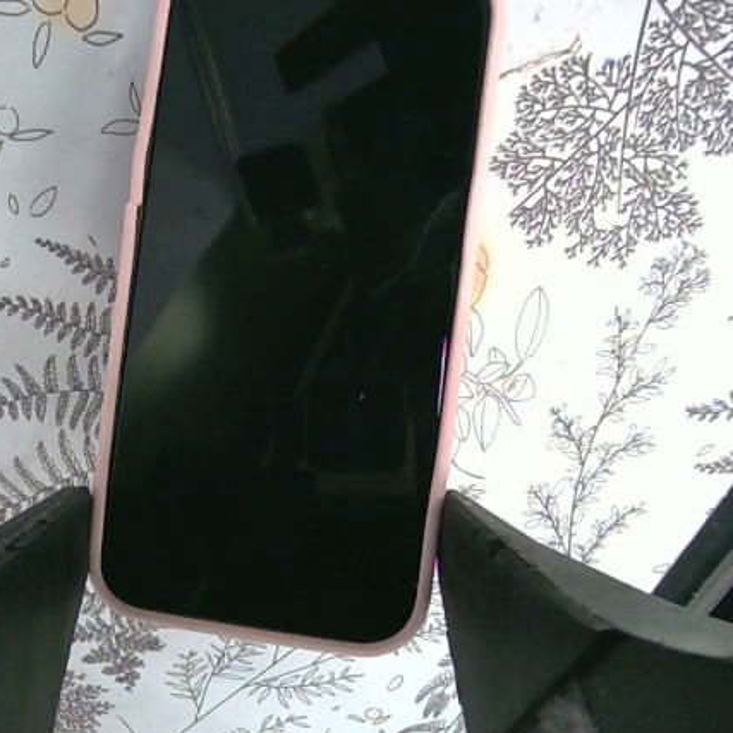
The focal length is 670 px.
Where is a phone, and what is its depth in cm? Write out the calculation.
Pixel: (290, 309)
Edge pixels: (118, 290), (462, 332)
Size in pixels = sqrt((462 - 118)^2 + (332 - 290)^2) = 347 px
Actual size ≈ 7.2 cm
Distance from the camera = focal length * actual size / size in pixels = 670 * 7.2 / 347 = 13.9 cm
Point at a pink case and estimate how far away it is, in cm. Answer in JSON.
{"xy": [474, 227], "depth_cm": 13.6}
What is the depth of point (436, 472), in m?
0.138
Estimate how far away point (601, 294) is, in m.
0.183
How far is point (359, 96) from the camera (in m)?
0.135
